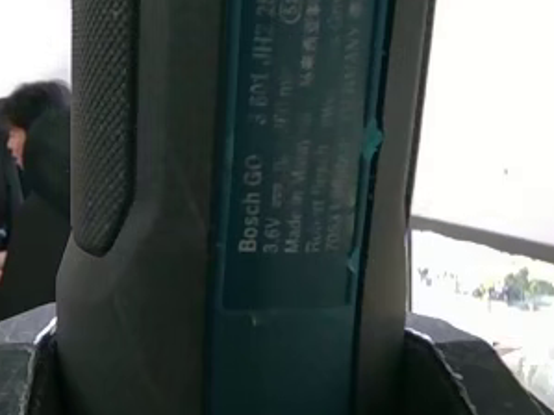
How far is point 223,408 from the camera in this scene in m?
0.07

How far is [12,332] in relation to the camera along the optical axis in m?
0.07

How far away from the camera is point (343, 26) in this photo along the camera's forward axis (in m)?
0.06

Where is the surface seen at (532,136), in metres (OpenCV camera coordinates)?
(0.343, -0.095, 1.055)

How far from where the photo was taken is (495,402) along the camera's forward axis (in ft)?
0.23

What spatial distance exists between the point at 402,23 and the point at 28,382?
0.05m

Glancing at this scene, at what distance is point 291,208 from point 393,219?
1.1cm

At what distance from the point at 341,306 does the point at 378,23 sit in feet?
0.08

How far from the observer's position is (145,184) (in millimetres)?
63

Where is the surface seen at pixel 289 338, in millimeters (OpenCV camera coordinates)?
(1, 12, 67)

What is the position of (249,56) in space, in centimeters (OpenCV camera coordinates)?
(-0.2, -1.2, 6.1)

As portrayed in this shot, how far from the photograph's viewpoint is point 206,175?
6.2 cm

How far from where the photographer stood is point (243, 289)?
0.212ft

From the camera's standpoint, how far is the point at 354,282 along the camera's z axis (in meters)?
0.07

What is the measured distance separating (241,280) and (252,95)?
16 mm

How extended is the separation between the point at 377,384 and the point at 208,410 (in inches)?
0.70

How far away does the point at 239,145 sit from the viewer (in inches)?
2.43
